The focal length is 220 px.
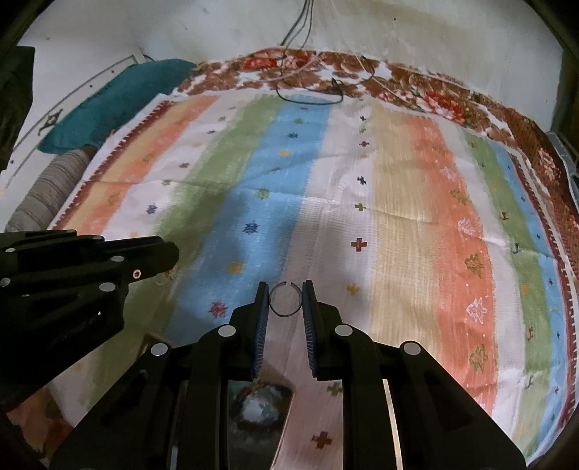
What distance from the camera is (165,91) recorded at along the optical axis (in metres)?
0.620

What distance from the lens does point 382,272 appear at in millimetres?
244

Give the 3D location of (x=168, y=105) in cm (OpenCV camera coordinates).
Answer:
(-41.9, -45.4, 59.1)

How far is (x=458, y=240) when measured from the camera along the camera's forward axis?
261 millimetres

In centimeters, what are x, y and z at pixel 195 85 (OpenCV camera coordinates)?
(-35.1, -56.8, 64.0)

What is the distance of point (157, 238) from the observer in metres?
0.128

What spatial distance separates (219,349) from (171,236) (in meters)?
0.269

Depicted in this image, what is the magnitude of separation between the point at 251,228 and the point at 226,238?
36 mm

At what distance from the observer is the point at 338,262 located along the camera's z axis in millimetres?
256

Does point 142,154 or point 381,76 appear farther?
point 381,76

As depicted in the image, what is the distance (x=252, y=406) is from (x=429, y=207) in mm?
354

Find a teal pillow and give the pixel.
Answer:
[119, 98]

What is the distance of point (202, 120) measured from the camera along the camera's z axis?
481 millimetres

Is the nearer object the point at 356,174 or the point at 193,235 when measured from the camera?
the point at 193,235

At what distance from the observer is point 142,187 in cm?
35.5

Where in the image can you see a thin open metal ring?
(285, 298)

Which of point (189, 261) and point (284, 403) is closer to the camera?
point (284, 403)

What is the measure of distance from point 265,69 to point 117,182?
623mm

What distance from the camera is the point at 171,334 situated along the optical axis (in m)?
0.213
